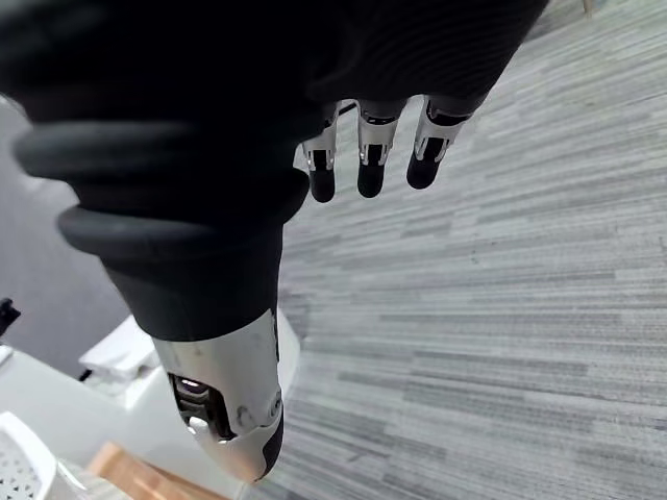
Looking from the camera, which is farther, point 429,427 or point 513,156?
point 513,156

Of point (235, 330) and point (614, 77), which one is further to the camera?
point (614, 77)

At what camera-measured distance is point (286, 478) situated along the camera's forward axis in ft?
2.349

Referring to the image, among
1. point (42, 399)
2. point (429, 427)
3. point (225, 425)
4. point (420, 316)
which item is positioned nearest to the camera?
point (225, 425)

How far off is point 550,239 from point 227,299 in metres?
0.924

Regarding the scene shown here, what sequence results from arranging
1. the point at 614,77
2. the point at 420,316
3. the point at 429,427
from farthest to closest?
1. the point at 614,77
2. the point at 420,316
3. the point at 429,427

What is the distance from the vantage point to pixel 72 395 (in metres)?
0.546

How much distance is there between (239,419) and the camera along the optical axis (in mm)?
80

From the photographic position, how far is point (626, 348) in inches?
21.70

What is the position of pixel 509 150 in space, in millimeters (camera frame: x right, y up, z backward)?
(654, 399, -1129)

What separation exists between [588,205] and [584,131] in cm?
36.5

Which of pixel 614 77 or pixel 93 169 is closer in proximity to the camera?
pixel 93 169

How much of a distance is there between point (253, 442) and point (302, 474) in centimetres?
75.0

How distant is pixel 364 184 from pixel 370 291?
840 millimetres

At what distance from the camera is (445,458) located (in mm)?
583

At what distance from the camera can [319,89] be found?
0.181 feet

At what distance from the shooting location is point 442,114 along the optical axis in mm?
110

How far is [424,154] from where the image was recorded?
14.8 centimetres

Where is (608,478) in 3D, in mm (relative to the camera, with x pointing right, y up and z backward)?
(417, -322, -455)

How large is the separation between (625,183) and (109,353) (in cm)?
128.2

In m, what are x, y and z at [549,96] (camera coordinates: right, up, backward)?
(0.881, 0.654, -1.238)

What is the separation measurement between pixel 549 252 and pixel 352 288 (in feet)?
1.821

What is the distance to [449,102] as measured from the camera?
9.3 cm
